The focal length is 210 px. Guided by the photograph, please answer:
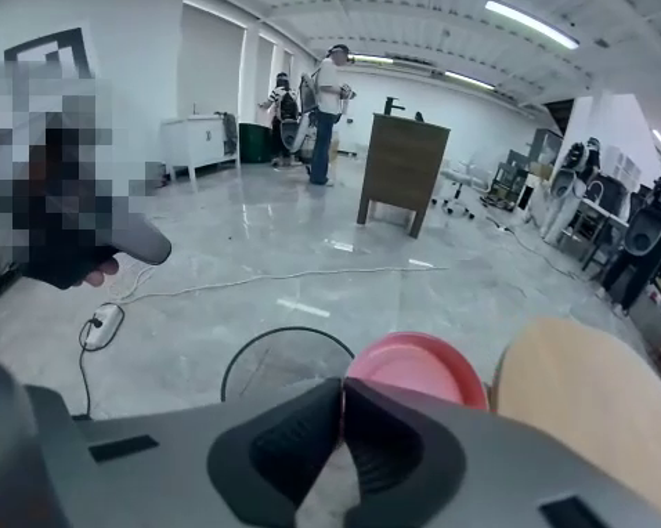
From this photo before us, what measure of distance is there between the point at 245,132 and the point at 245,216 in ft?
7.86

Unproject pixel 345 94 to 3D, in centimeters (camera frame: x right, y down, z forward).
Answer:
(12.8, -175.7, 185.6)

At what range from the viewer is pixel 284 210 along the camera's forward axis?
1.60 metres

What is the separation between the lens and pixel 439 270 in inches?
43.58

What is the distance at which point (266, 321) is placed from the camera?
719 millimetres

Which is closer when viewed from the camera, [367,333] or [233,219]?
[367,333]

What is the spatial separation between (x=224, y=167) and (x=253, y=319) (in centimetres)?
319.5

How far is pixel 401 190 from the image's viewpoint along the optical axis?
1285 millimetres

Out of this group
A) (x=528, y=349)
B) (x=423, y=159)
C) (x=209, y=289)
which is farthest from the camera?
(x=423, y=159)

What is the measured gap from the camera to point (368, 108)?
15.601ft

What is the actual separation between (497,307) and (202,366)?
1.30 m

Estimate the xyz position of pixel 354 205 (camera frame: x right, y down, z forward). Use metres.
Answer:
(0.219, -0.542, 1.885)

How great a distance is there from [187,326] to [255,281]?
0.33 metres

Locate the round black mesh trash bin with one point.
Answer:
[281, 361]

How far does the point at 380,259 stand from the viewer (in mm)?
1144

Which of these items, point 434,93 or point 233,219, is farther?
point 434,93

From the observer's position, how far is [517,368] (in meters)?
0.14

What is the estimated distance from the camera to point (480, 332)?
0.74m
